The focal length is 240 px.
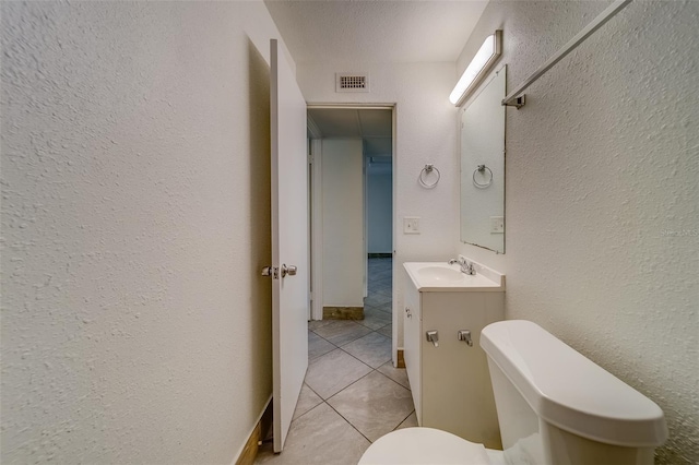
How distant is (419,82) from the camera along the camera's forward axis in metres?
1.76

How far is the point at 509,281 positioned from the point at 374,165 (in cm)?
427

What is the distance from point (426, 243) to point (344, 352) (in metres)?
1.13

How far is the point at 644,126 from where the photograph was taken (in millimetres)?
579

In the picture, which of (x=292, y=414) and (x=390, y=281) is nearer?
(x=292, y=414)

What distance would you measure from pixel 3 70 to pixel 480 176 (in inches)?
66.7

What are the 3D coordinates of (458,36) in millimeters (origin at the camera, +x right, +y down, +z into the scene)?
(696, -1255, 1512)

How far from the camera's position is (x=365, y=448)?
1.17 m

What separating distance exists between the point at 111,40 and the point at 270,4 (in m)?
1.16

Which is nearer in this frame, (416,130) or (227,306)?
(227,306)

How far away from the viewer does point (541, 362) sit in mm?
601

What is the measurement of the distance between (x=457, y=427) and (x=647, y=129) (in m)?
1.32

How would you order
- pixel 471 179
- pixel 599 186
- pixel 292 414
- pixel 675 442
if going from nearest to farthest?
pixel 675 442 < pixel 599 186 < pixel 292 414 < pixel 471 179

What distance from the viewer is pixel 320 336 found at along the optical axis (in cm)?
226

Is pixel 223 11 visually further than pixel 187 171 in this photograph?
Yes

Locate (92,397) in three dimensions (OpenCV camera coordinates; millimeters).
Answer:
(-515, 331, 473)

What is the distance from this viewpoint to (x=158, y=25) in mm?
623

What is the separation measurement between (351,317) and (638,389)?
2.27 metres

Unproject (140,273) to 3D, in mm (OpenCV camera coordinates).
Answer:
(-507, 99, 573)

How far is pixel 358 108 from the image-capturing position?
1.84 meters

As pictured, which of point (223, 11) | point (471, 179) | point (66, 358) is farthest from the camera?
point (471, 179)

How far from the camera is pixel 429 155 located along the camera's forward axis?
176 centimetres

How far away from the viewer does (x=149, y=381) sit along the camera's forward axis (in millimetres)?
598
